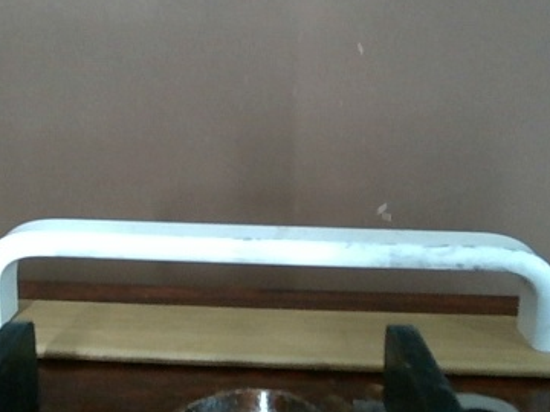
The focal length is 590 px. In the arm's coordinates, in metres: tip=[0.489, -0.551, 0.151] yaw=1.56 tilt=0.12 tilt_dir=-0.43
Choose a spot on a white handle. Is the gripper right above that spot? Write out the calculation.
White handle: pixel (266, 247)
Going straight down, the gripper lands at: (243, 190)
Error right in the picture ≈ 0.016 m
Error up in the picture ≈ 0.017 m (as if seen from straight overhead; perspective puts the point's pixel below the landing spot)
Picture right, in the arm's axes = (cos(yaw), sin(yaw)) = (cos(1.56), sin(1.56)) = (0.011, 1.000)
Picture up, in the arm's axes = (-sin(yaw), cos(yaw)) = (-1.000, 0.011)
Move = error right * picture right + error up * picture up = 0.016 * (0.011, 1.000) + 0.017 * (-1.000, 0.011) = (-0.017, 0.016) m
New position = tip + move = (0.489, -0.551) + (-0.017, 0.016) = (0.472, -0.535) m
Distance to move = sqrt((-0.017)^2 + 0.016^2) = 0.023 m
Lined up (within 0.02 m)? 0.023 >= 0.02, so no
